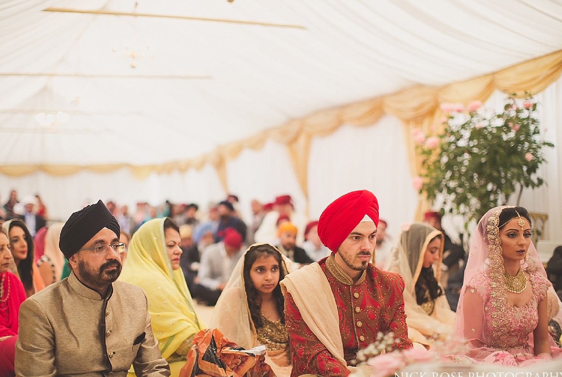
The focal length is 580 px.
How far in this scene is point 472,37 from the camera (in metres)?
5.00

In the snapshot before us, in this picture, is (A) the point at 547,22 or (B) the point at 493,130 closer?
(A) the point at 547,22

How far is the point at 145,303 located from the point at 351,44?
13.6 ft

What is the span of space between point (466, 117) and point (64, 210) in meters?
13.6

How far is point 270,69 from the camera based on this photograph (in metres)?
7.30

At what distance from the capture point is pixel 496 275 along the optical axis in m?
2.71

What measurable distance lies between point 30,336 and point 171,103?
8.11 metres

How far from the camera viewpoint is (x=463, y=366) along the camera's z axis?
7.14ft

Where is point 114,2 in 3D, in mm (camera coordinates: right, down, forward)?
(-1782, -2000, 6246)

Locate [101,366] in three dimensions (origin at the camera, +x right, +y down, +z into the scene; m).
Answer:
(-0.68, 0.67, 2.20)

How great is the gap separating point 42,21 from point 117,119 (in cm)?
655

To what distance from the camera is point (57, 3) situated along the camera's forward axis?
4822mm

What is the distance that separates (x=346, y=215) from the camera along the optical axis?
7.66ft

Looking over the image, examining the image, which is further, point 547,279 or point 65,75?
point 65,75

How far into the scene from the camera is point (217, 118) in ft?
34.0

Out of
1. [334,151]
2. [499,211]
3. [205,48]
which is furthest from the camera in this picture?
[334,151]

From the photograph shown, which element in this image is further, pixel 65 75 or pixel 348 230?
pixel 65 75

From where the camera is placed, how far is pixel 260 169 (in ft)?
36.8

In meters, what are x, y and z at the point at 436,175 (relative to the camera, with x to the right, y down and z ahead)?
(1.51, -0.13, 5.70)

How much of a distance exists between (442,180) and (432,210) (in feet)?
4.37

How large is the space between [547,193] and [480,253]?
306 centimetres

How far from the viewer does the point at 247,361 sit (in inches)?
101

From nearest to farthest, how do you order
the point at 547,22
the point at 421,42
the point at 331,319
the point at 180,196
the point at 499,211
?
1. the point at 331,319
2. the point at 499,211
3. the point at 547,22
4. the point at 421,42
5. the point at 180,196
